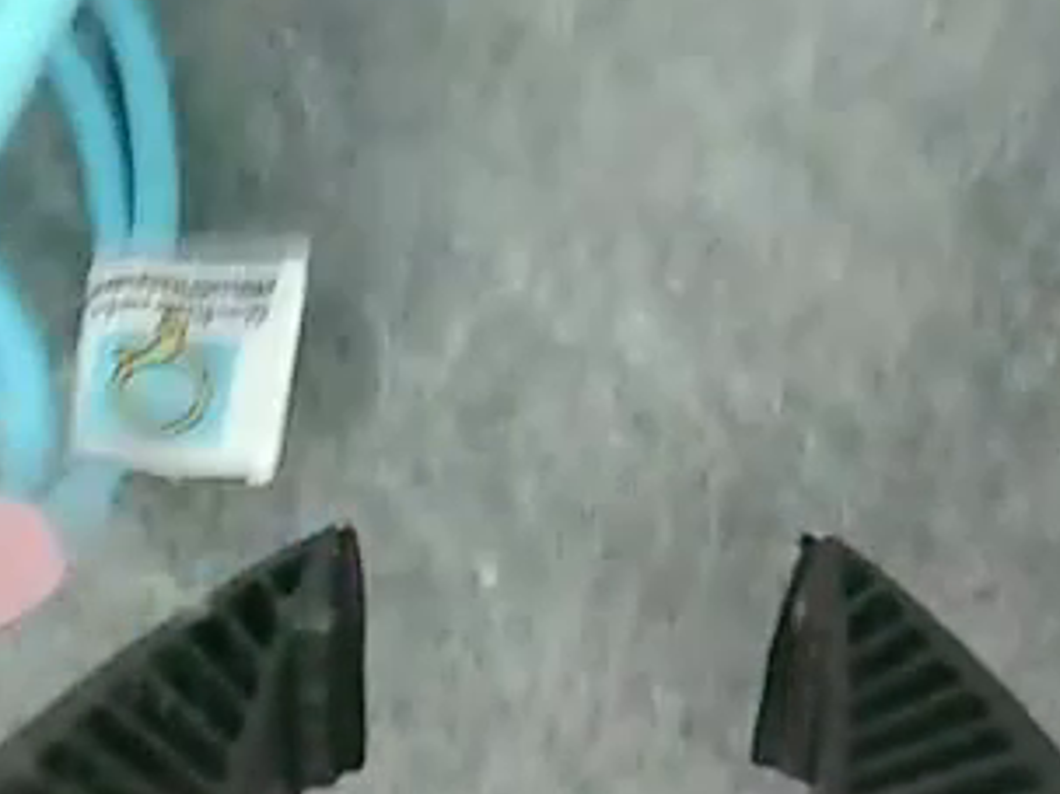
Would you mind estimating how wide the small white label is (cm)? No need to be exact. Answer in a sentence. My estimate is 3 cm.
